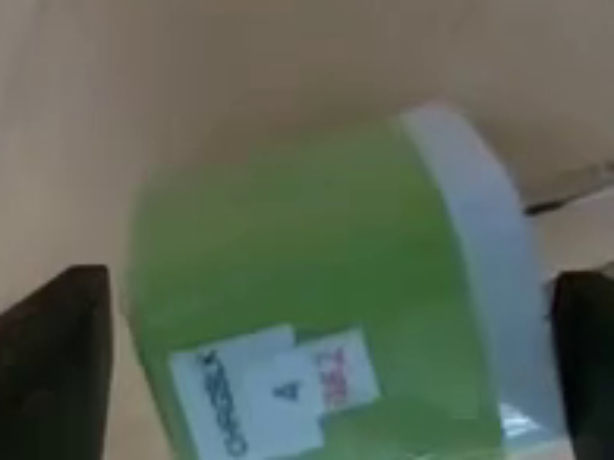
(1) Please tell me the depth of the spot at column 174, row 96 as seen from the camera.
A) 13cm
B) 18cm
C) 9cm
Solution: A)
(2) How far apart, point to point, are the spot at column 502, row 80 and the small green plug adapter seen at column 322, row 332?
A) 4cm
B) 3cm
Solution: A)
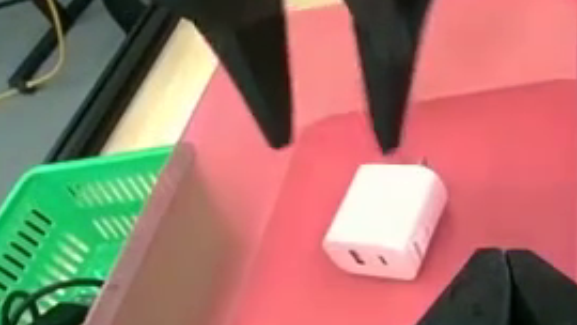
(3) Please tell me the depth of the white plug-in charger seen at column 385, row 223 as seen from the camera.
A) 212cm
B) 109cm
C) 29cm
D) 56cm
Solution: C)
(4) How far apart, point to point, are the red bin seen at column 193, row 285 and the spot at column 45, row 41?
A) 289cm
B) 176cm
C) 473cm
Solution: A)
